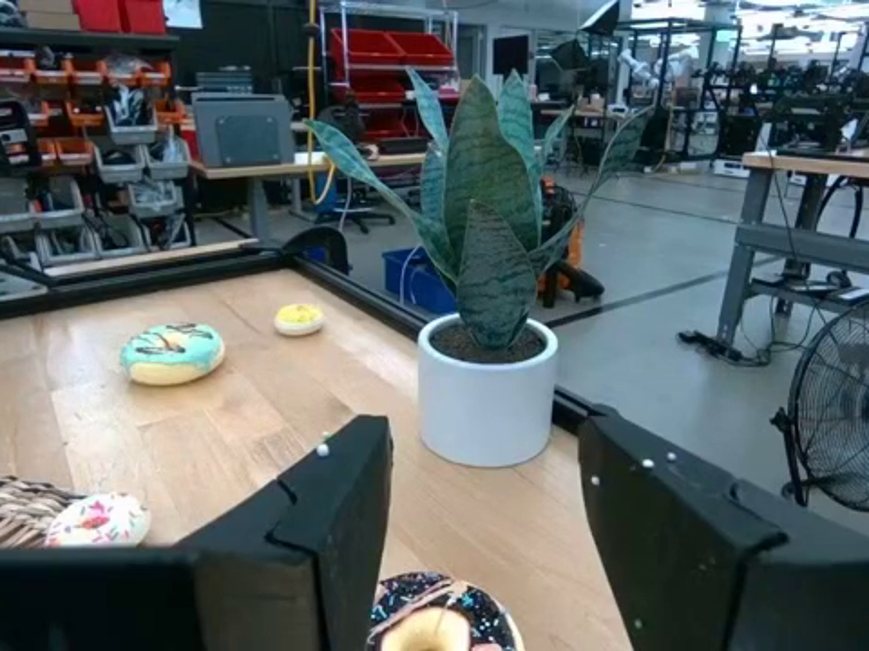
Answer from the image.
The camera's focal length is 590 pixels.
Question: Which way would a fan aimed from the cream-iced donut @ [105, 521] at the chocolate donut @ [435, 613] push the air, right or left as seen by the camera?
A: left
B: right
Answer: B: right

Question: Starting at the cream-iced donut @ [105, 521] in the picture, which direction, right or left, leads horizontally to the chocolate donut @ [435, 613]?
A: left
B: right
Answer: B: right

